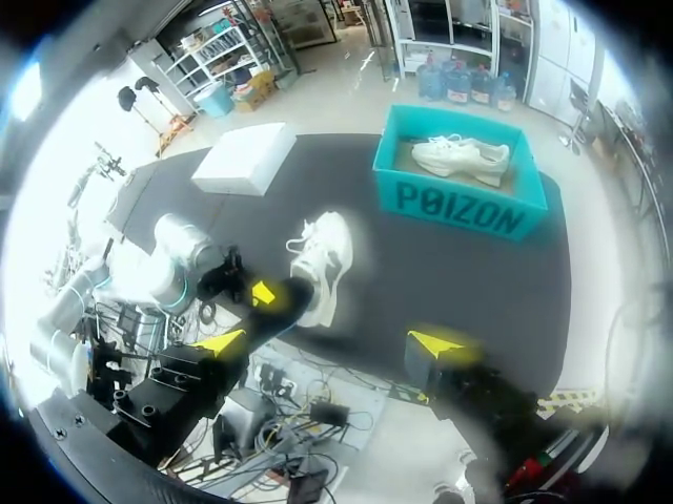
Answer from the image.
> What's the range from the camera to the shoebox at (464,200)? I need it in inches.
I'd estimate 15.6 in.
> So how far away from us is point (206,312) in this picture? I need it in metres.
I'd say 1.553 m.
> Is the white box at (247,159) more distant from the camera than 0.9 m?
no
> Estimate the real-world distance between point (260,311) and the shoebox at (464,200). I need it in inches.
I'd say 18.1 in.
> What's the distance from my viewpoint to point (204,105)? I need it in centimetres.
Roughly 274.6 cm.
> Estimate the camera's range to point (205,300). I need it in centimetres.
Depth: 38.0 cm.
